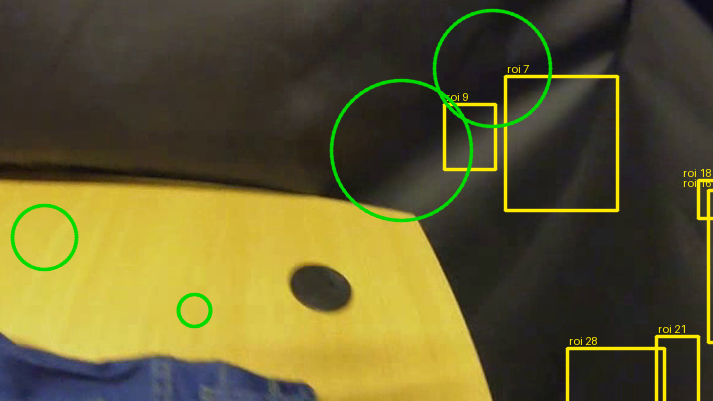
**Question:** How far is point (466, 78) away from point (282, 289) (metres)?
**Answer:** Roughly 0.299 metres.

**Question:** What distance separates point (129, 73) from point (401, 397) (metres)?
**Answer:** Roughly 0.371 metres.

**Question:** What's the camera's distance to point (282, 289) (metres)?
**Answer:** Roughly 0.306 metres.

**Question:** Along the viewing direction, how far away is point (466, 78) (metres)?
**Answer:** Roughly 0.380 metres.

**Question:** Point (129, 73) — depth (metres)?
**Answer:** Roughly 0.284 metres.

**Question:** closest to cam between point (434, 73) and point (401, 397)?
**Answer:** Point (401, 397).

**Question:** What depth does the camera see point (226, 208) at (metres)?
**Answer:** Roughly 0.372 metres.

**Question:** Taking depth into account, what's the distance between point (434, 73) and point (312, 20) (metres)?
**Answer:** Roughly 0.130 metres.

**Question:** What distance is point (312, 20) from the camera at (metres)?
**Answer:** Roughly 0.301 metres.

